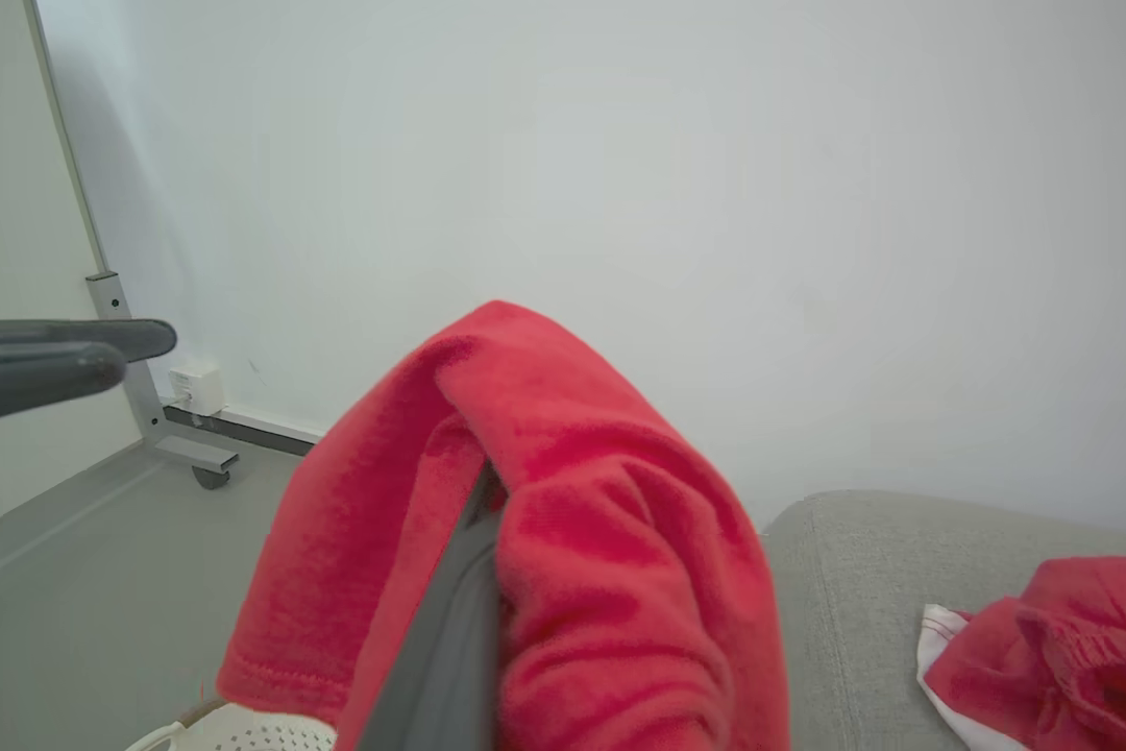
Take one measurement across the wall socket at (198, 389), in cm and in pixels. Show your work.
Physical size: about 10.9 cm
Edges: (191, 361), (205, 416)
Size in the image = sqrt((205 - 191)^2 + (416 - 361)^2) = 57 px
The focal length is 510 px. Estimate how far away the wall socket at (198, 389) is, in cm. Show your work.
Distance = focal length * physical size / size in the image = 510 * 10.9 / 57 = 97.5 cm
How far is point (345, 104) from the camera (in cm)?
65.9
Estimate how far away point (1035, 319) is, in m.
0.505
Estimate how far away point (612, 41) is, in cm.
53.0
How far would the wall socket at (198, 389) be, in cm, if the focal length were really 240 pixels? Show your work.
Distance = focal length * physical size / size in the image = 240 * 10.9 / 57 = 45.9 cm
